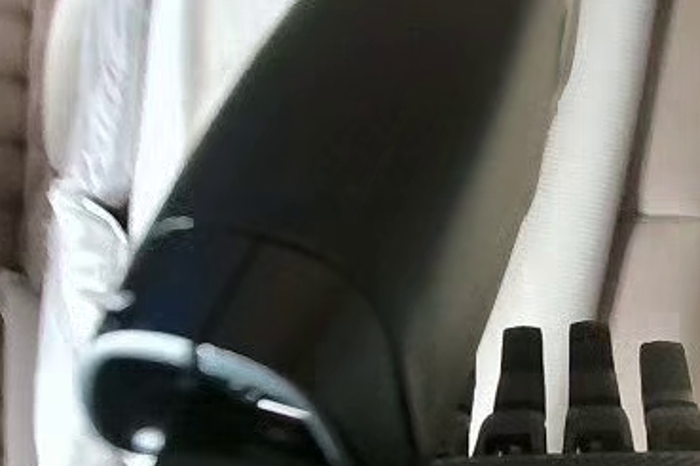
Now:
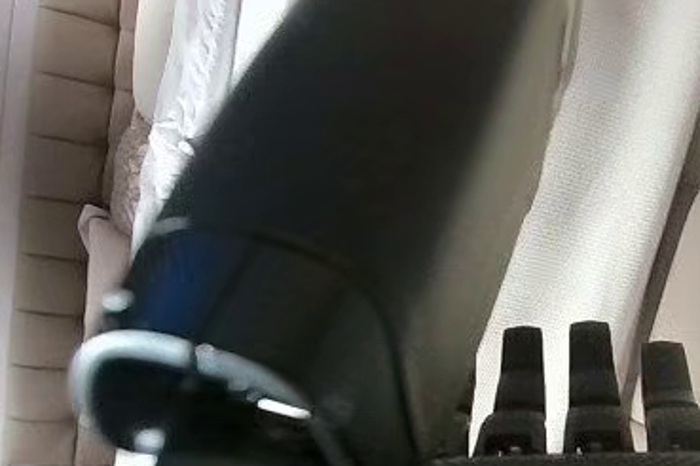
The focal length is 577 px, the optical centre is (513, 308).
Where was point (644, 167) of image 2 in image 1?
[580, 199]
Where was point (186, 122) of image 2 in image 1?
[93, 178]
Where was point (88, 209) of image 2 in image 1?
[2, 272]
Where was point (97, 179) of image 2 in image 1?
[10, 241]
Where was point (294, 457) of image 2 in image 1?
on the gripper
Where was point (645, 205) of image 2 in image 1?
[586, 240]
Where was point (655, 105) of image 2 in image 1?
[586, 131]
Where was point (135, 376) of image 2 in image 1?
on the gripper
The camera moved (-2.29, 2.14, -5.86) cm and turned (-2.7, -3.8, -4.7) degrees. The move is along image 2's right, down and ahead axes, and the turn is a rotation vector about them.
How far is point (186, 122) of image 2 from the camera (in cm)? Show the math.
In image 1: (93, 178)
Lens distortion: too large to triangulate
Estimated depth: about 118.9 cm
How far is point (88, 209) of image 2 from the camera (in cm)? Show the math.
In image 1: (2, 272)
Lens distortion: too large to triangulate
Estimated depth: about 192.9 cm
